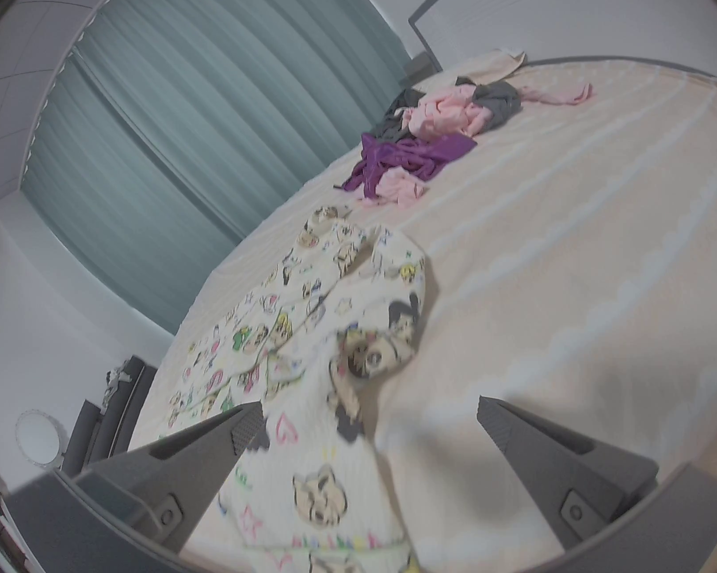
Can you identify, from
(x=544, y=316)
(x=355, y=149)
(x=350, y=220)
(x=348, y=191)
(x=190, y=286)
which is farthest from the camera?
(x=190, y=286)

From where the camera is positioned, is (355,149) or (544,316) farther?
(355,149)

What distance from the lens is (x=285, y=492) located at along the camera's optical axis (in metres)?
0.129

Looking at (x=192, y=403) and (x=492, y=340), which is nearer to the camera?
(x=492, y=340)

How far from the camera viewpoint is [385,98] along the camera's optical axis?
1286mm

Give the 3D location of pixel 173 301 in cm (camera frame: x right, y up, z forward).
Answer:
(-179.4, -13.3, 185.3)

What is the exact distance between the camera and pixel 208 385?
342mm

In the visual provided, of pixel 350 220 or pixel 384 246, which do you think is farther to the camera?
pixel 350 220

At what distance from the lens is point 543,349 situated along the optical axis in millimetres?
107

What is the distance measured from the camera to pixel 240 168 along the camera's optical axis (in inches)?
53.54

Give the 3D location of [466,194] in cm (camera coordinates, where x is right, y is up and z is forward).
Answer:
(13.1, 11.3, 25.3)

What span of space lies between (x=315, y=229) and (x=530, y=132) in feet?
1.237

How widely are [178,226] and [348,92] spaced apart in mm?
1571

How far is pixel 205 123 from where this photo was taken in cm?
113.6

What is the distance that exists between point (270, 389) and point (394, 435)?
0.485 ft

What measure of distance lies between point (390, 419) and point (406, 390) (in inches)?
0.90

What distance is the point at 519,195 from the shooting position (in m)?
0.196

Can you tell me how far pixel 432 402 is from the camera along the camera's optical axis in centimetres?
13.1

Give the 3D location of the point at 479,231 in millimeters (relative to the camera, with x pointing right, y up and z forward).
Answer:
(116, 53, 202)

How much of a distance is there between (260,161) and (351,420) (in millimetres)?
1669

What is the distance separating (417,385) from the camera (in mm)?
144

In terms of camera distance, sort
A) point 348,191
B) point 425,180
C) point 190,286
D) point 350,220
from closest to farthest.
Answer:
point 425,180 < point 350,220 < point 348,191 < point 190,286

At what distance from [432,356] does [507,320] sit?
5.6cm
